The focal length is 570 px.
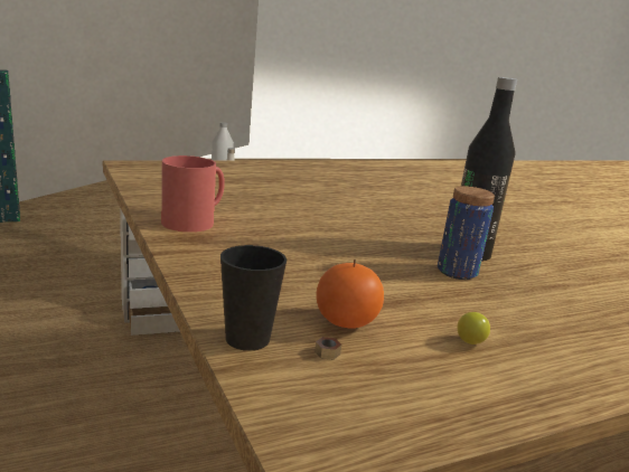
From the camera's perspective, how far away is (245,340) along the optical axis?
63.4 centimetres

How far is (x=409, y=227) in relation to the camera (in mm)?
1125

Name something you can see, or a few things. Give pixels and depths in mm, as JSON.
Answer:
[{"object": "nut", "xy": [328, 348], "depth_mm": 637}, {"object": "mug", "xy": [189, 192], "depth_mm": 949}, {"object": "ball", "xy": [473, 328], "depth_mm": 689}, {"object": "cup", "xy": [251, 294], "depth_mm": 608}]

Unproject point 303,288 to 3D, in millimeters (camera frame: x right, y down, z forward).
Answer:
(-15, 74, 812)

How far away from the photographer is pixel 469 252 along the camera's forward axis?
0.880 metres

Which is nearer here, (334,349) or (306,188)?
(334,349)

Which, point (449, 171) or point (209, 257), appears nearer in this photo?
point (209, 257)

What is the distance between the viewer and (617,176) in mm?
1865

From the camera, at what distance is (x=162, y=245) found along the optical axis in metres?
0.904

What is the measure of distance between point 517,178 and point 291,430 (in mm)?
1344

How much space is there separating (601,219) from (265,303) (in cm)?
101.8

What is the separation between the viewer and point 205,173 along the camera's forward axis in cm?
95.2

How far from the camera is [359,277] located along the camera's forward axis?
68.3 cm

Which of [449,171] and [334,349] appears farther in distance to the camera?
[449,171]

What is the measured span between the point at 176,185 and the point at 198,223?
7.5cm

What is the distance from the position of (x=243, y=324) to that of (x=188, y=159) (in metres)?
0.478

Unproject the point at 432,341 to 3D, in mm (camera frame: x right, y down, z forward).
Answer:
(145, 130, 705)

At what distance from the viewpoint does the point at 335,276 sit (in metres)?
0.688
